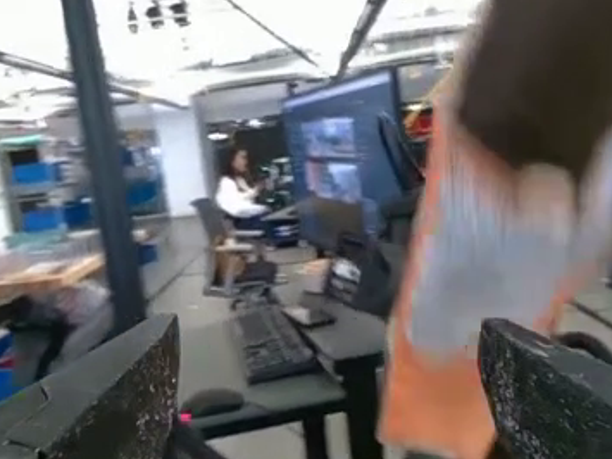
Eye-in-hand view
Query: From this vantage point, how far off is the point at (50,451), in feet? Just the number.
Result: 0.2
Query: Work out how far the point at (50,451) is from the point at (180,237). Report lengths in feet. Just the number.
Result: 17.4
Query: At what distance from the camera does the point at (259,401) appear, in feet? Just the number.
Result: 3.8
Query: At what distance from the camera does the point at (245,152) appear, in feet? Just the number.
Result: 17.4
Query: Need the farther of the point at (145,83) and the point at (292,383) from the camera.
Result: point at (145,83)
